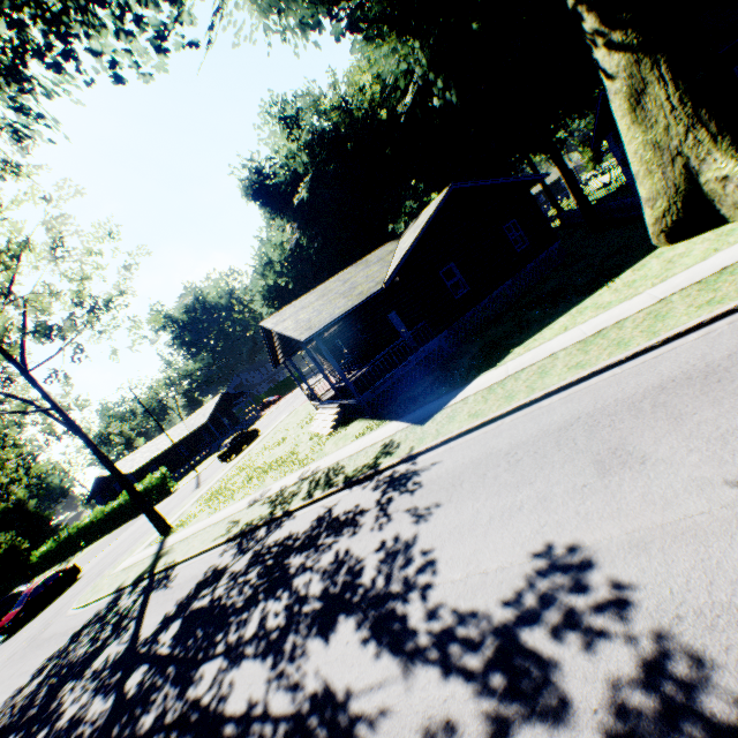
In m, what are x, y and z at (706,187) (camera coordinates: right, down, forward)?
(9.82, -5.29, 10.74)

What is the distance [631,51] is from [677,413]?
37.5ft

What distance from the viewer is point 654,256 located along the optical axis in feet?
40.4

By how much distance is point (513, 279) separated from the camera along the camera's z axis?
19734 mm

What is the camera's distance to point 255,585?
9.07m

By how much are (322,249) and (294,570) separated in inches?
1059

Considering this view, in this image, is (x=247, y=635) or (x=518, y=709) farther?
(x=247, y=635)

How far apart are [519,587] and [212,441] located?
61.4m

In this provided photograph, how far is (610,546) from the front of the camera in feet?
14.3

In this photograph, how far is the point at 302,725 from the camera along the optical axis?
4.78m

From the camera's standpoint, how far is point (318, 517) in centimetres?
1038

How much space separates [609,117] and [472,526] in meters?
28.3

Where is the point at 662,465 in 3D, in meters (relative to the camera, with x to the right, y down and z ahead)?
(3.91, 1.28, 4.91)

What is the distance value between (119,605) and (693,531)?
18.9m

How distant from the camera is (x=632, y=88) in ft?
36.4

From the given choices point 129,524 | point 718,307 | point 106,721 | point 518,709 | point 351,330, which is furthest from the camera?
point 129,524

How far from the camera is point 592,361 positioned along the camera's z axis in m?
8.37

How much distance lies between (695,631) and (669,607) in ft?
0.90

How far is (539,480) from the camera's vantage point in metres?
6.13

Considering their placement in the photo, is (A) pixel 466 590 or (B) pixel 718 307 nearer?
(A) pixel 466 590

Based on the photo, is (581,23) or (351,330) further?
(351,330)

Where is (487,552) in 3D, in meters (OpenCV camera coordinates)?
(1.74, 2.71, 5.44)

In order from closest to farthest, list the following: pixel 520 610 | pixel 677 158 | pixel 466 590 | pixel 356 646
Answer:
pixel 520 610 → pixel 466 590 → pixel 356 646 → pixel 677 158
